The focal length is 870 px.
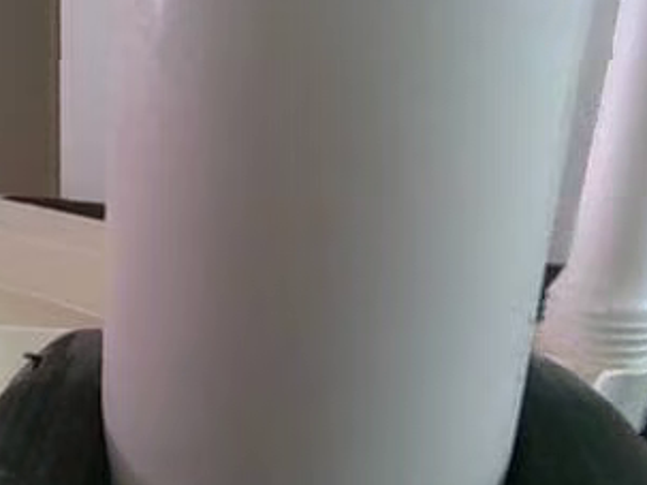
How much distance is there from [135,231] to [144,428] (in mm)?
15

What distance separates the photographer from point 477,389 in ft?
0.217

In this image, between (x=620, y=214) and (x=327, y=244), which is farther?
(x=620, y=214)

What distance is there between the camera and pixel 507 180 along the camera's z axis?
64 millimetres

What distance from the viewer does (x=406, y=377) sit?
0.204 feet

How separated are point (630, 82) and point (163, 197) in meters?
0.299

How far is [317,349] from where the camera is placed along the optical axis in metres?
0.060

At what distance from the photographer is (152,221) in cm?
6.3

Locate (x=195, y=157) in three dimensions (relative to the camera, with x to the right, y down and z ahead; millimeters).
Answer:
(-9, -6, 60)

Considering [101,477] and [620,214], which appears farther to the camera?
[620,214]

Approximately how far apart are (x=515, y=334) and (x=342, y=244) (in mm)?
18

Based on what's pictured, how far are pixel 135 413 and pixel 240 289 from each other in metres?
0.014

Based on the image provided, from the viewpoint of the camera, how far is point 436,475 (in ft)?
0.213

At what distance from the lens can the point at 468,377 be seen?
65mm

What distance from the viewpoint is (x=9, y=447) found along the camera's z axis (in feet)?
0.211

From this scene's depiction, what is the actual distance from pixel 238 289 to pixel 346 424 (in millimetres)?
12

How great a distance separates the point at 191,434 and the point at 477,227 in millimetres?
26

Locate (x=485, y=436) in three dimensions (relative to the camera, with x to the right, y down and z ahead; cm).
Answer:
(1.2, 1.5, 6.8)

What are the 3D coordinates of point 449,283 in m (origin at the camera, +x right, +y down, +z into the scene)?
(0.009, 0.003, 0.063)

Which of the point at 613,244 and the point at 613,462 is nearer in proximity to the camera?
the point at 613,462

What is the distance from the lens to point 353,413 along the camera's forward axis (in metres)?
0.062
